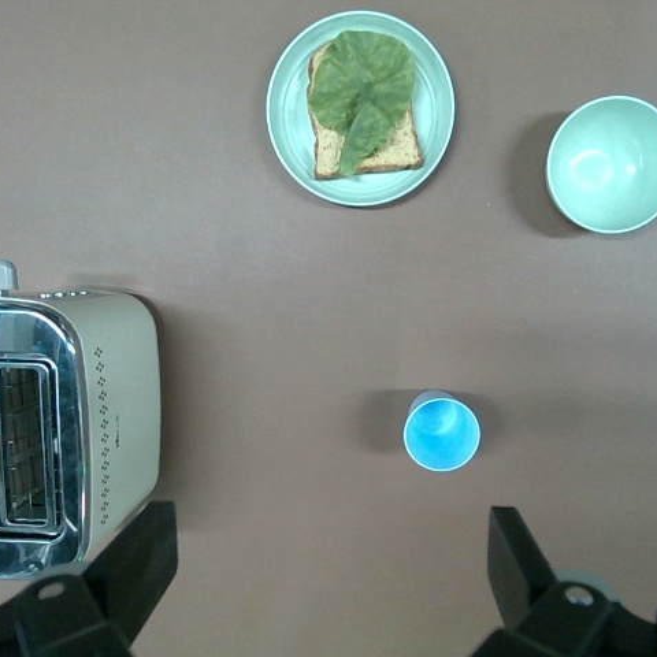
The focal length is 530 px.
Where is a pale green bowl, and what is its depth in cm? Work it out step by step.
Pixel: (613, 167)
Edges: (613, 96), (613, 232)
Size in the image = 232 - 96 = 136 px
Physical size ≈ 13.5 cm
Depth = focal length * physical size / size in the image = 530 * 13.5 / 136 = 52.6 cm
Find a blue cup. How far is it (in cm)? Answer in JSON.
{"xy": [442, 431], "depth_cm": 61.1}
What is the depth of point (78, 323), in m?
0.465
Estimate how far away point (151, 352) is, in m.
0.589
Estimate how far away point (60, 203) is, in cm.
60.4
